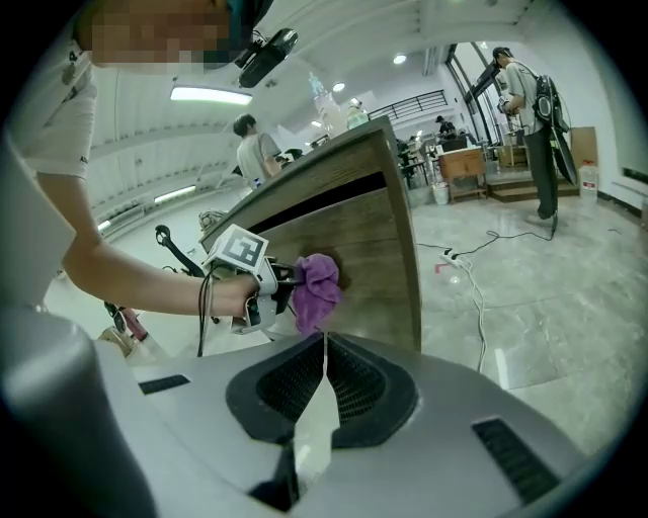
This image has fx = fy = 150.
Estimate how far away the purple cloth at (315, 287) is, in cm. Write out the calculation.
Physical size ≈ 14.2 cm
Edge pixels: (312, 255), (320, 321)
Size in pixels = sqrt((320 - 312)^2 + (321 - 255)^2) = 66 px
Distance = focal length * physical size / size in pixels = 150 * 14.2 / 66 = 32.3 cm
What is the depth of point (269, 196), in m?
0.29
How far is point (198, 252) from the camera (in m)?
4.03
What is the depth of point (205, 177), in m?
3.43
